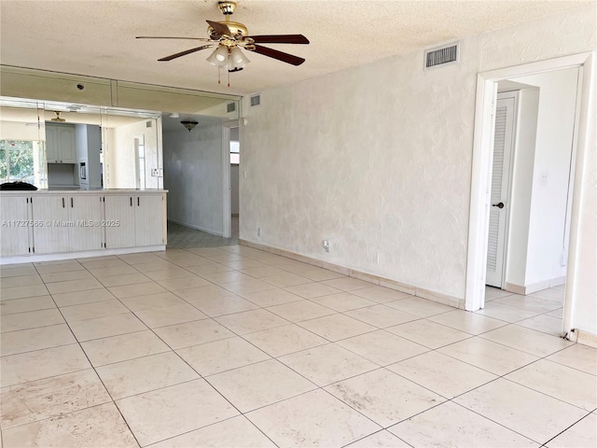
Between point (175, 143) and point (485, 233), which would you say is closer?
point (485, 233)

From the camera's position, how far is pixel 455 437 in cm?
206

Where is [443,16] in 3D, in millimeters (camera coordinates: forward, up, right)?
(3447, 1716, 1199)

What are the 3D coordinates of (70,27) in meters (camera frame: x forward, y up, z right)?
(3.93, 1.85, -2.15)

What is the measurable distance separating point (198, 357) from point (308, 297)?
176 centimetres

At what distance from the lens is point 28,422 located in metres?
2.13

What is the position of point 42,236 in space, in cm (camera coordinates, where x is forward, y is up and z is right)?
(592, -18, -363)

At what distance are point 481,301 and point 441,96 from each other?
208cm

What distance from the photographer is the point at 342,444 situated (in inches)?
78.4

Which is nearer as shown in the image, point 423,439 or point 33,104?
point 423,439

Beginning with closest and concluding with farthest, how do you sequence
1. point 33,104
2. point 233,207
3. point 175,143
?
1. point 33,104
2. point 175,143
3. point 233,207

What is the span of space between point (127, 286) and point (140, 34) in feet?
8.83

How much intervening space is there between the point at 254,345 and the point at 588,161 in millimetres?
2888

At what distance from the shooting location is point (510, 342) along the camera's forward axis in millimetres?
3311

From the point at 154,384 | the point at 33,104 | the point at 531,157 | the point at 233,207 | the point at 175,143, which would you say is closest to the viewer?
the point at 154,384

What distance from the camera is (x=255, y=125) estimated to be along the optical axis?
283 inches

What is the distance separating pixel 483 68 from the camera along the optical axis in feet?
12.5

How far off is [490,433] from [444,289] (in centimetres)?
228

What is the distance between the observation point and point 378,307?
163 inches

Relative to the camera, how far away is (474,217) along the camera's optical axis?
13.0 feet

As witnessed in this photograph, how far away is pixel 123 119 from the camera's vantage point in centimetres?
662

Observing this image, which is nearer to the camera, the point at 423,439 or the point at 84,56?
the point at 423,439

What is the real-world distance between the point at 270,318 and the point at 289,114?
143 inches
